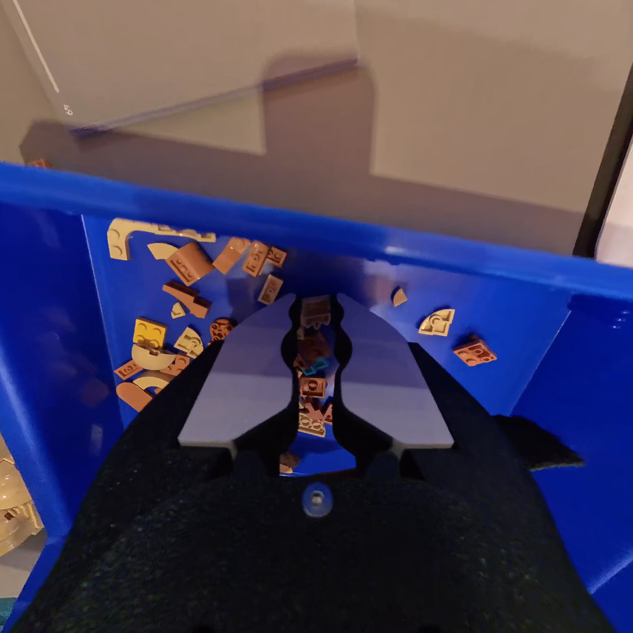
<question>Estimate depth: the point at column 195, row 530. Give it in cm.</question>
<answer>4.5 cm.</answer>
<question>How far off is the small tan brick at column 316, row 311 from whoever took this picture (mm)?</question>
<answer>143 mm.</answer>
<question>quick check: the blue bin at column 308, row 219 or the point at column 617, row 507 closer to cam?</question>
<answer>The blue bin at column 308, row 219.</answer>
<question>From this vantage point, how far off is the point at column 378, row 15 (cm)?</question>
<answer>10.1 cm.</answer>
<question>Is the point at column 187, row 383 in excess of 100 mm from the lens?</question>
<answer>No.</answer>
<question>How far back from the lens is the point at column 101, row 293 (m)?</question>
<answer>0.145 m.</answer>
